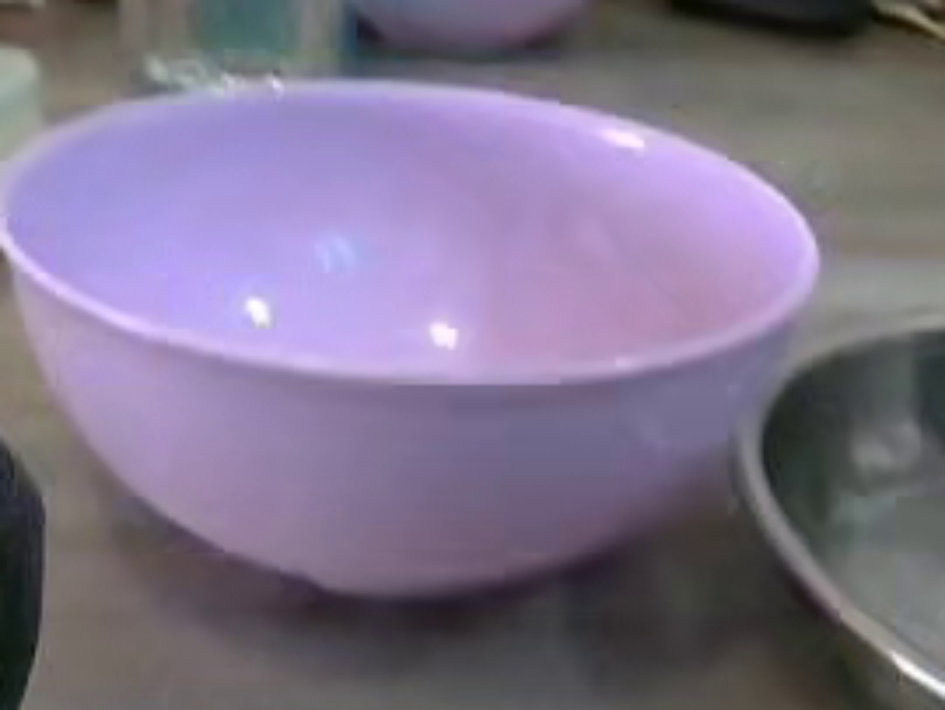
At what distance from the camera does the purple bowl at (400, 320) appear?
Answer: Roughly 0.306 m.
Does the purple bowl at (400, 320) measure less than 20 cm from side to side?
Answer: Yes.
